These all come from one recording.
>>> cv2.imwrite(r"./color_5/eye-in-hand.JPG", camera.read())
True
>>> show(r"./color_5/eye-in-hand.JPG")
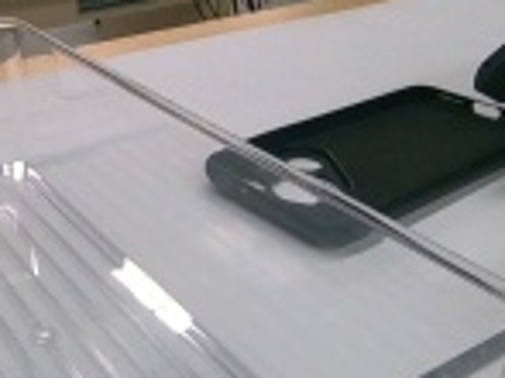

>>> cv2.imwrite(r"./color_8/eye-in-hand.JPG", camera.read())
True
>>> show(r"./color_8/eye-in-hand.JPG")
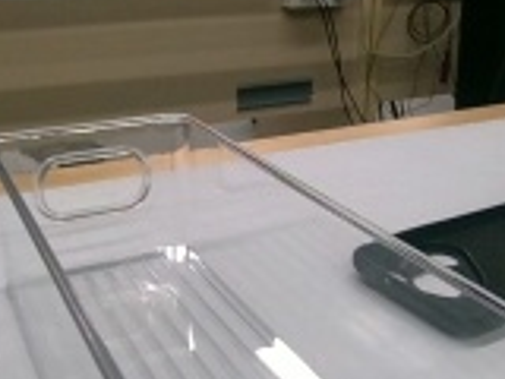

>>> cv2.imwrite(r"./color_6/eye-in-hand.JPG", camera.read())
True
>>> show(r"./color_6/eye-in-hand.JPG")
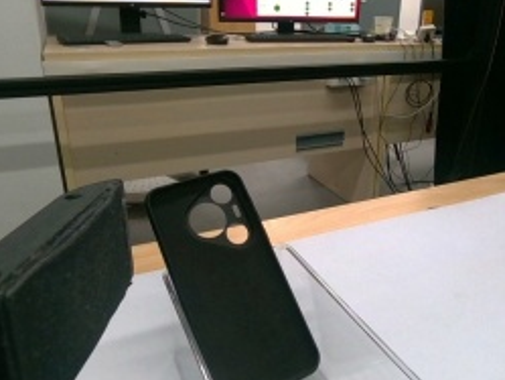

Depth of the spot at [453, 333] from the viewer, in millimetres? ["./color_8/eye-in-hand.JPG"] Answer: 188
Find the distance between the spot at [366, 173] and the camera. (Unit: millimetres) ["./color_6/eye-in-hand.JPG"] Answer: 1884
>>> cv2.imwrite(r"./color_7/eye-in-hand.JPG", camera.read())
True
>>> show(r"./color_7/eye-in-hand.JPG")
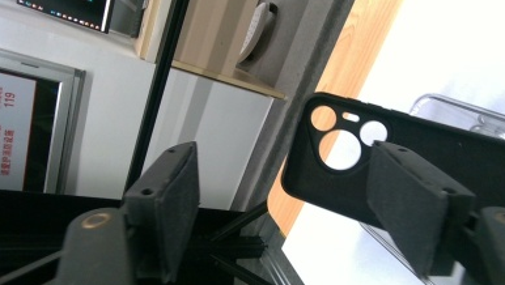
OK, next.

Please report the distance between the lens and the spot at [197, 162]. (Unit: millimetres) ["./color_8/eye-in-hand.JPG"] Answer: 331
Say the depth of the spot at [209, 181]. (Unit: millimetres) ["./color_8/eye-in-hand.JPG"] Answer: 324
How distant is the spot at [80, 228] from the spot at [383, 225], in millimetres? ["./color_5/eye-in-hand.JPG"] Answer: 166
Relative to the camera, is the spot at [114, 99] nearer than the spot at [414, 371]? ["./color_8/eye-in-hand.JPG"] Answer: Nope
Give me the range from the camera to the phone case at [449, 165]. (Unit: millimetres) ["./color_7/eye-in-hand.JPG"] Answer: 178
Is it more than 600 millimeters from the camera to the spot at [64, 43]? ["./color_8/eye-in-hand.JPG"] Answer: Yep
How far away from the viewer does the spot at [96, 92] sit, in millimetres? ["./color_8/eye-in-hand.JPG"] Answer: 1507
